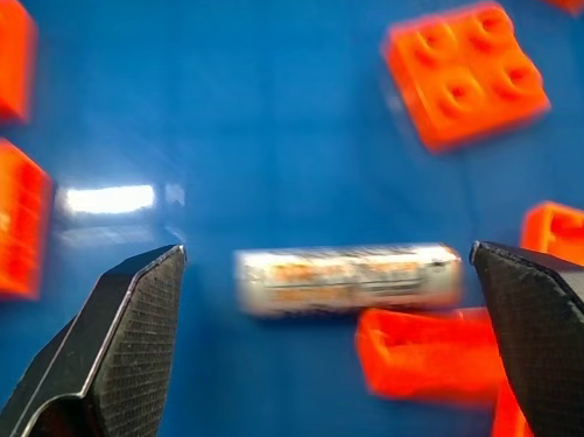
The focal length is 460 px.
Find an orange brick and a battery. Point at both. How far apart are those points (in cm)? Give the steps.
Orange brick: pixel (424, 352), depth ≈ 10.3 cm
Battery: pixel (349, 279), depth ≈ 10.6 cm
Difference in the image plane ≈ 2.3 cm
Depth difference = 10.6 − 10.3 = 0.3 cm
Total distance = √(difference in the image plane² + depth difference²) = √(2.3² + 0.3²) = 2.3 cm
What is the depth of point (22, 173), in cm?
10.9
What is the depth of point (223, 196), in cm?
12.3
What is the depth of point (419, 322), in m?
0.105
